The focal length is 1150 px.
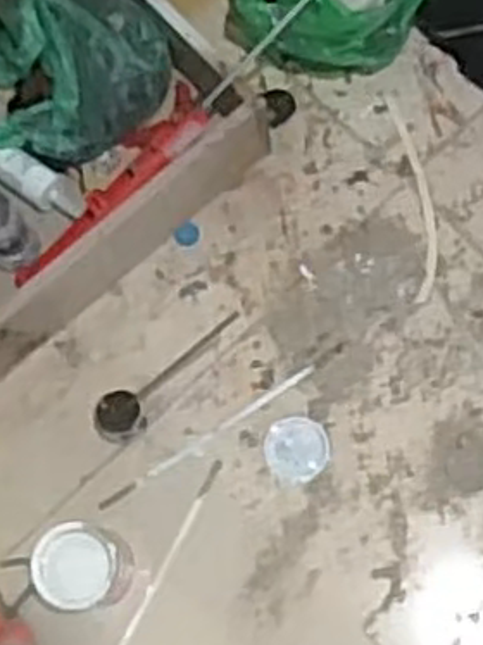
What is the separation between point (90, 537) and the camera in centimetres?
138.0

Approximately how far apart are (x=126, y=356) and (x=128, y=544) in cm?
23.8

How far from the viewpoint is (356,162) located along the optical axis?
61.59 inches

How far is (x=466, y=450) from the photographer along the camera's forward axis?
4.755ft

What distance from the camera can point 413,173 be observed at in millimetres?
1557

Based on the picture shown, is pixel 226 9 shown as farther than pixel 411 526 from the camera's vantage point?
Yes

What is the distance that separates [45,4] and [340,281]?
51.1 centimetres

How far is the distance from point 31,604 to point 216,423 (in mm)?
316

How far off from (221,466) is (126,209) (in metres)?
0.344

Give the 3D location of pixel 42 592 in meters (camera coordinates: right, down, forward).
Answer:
(-0.233, 0.318, 1.374)

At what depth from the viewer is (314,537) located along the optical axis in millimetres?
1436

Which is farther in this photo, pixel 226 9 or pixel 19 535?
pixel 226 9

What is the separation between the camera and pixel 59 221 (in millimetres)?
1547

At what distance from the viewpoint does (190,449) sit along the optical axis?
147.4 cm

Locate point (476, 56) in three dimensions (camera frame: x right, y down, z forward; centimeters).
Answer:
(32.7, -37.1, 158.5)

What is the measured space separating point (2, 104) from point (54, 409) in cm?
41.3

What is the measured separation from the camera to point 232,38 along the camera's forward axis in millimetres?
1651

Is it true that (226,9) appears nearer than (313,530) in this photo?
No

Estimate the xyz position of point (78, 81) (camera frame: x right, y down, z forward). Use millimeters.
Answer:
(-206, -306, 1501)

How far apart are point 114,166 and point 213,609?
59.2 cm

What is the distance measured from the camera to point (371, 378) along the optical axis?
148.1 cm
